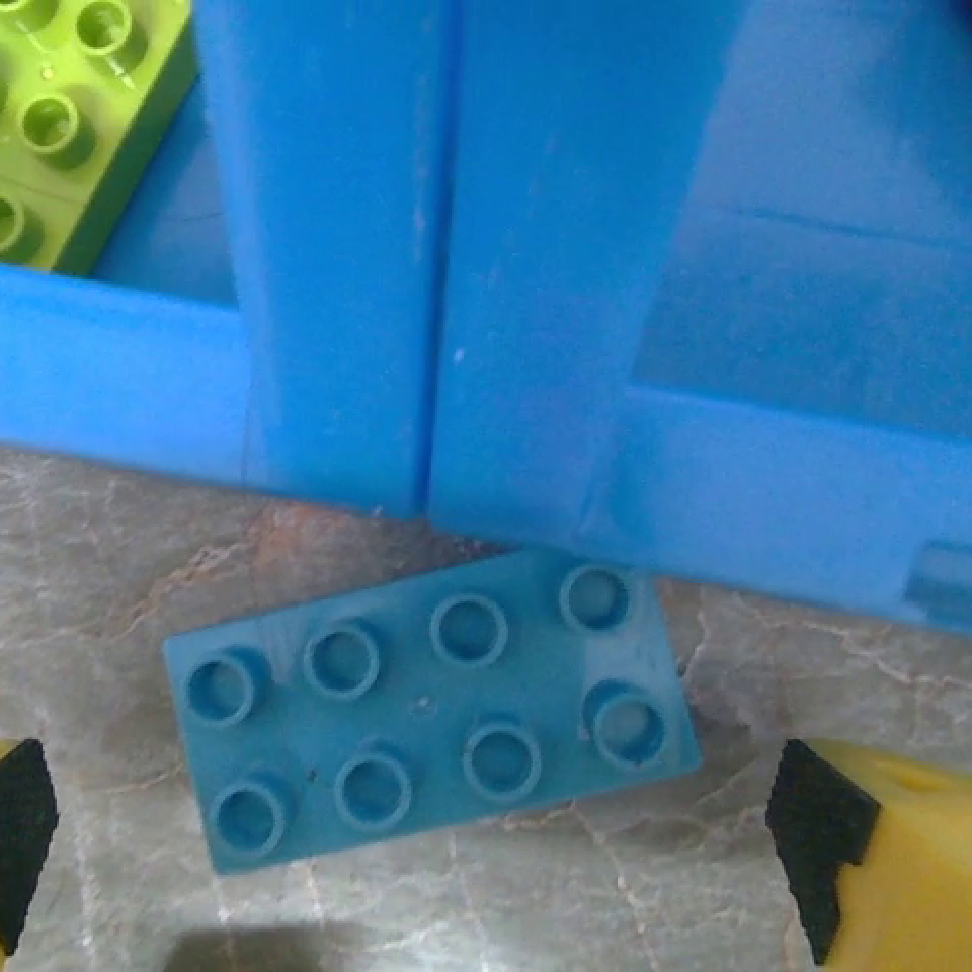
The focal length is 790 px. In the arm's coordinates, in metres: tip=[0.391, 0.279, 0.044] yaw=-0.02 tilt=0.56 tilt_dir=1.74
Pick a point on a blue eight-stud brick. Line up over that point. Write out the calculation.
Blue eight-stud brick: at (430, 730)
Going straight down, the gripper lands at: (415, 764)
Error right in the picture ~ 0.002 m
Error up in the picture ~ 0.005 m
Picture right, in the arm's axes = (cos(yaw), sin(yaw)) = (cos(-0.02), sin(-0.02)) = (1.000, -0.020)
Picture up, in the arm's axes = (-sin(yaw), cos(yaw)) = (0.020, 1.000)
Move = error right * picture right + error up * picture up = 0.002 * (1.000, -0.020) + 0.005 * (0.020, 1.000) = (0.002, 0.005) m
Target = tip + move = (0.391, 0.279) + (0.002, 0.005) = (0.393, 0.284) m
Length of the move = sqrt(0.002**2 + 0.005**2) = 0.005 m
Lined up before the move (within 0.02 m)? 0.005 < 0.02, so yes
